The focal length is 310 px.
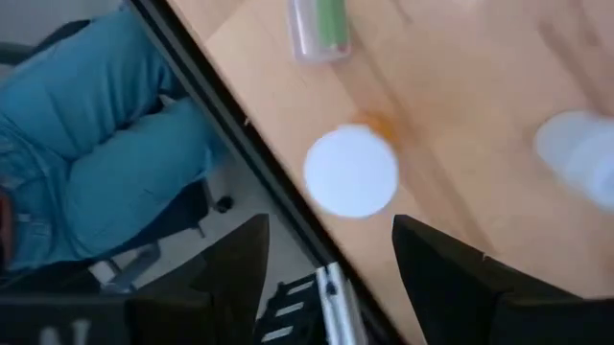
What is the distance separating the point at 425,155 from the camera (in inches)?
7.91

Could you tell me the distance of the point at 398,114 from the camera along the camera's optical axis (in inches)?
7.79

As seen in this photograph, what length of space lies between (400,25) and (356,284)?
191 millimetres

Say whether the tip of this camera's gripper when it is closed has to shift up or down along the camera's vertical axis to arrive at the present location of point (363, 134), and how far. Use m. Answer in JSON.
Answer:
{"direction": "up", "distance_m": 0.036}

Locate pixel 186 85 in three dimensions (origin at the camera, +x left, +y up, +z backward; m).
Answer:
(0.091, 0.066, -0.237)

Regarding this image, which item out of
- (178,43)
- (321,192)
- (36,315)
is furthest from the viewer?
(178,43)

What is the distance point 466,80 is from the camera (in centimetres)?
17.9

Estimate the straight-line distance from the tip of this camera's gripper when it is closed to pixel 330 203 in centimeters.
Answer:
4.7

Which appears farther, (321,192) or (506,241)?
(506,241)

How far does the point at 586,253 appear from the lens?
0.19 metres

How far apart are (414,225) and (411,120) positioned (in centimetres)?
12.0

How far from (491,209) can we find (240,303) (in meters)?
0.19

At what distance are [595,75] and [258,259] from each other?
19.4cm

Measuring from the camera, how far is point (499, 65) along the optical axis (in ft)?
0.56

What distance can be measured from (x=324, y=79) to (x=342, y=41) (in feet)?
0.12

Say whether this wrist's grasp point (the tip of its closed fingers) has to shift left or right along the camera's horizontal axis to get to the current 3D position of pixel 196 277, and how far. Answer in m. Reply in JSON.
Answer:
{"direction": "left", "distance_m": 0.032}

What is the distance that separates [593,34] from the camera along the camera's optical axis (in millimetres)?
155

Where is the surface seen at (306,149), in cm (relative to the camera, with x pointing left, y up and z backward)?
(0.0, 1.6, -22.7)

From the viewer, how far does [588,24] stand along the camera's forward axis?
15.4 centimetres

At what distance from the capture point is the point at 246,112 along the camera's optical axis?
234 mm

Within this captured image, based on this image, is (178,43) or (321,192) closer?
(321,192)

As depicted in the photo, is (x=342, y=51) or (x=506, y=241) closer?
(x=342, y=51)

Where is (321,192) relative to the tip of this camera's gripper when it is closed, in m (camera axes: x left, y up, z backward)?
(0.003, 0.009, -0.046)

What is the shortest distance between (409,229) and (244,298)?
5.1 centimetres

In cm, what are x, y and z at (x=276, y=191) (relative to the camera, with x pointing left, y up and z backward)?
(2.3, -1.4, -24.2)

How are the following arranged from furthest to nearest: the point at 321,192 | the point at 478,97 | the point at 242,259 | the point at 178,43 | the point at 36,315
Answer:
the point at 178,43 > the point at 478,97 > the point at 321,192 > the point at 242,259 > the point at 36,315

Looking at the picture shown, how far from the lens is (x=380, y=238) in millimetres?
232
